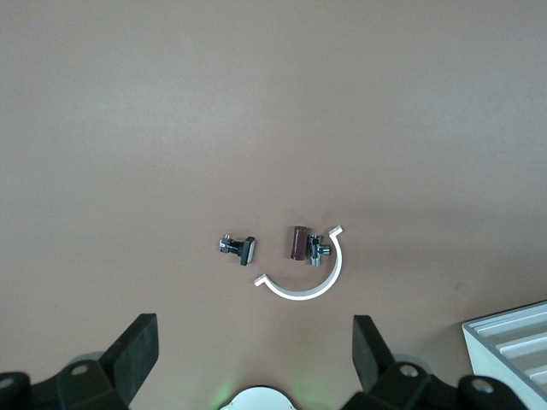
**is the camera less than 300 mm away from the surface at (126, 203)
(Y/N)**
N

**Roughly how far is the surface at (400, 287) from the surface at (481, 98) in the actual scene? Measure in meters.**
0.385 m

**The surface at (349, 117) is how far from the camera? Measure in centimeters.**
It's roughly 60.7 cm from the lens.

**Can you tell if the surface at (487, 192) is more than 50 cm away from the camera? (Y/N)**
Y

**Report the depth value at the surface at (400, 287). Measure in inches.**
The depth is 26.0 in.

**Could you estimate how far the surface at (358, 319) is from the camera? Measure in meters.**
0.147 m, roughly.

